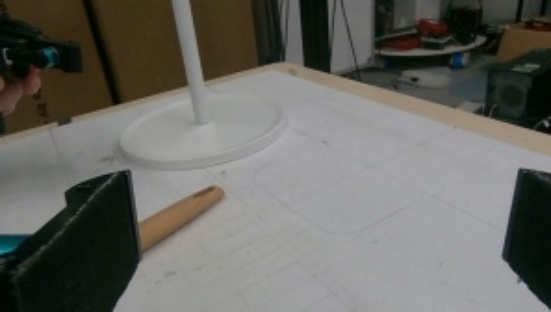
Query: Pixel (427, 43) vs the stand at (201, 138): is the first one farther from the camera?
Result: yes
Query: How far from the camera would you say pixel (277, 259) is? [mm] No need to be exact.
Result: ~285 mm
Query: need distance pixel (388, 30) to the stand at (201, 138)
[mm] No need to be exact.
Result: ~3100 mm
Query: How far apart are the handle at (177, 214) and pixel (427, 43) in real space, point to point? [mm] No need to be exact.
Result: ~3073 mm
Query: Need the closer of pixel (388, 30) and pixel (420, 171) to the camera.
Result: pixel (420, 171)
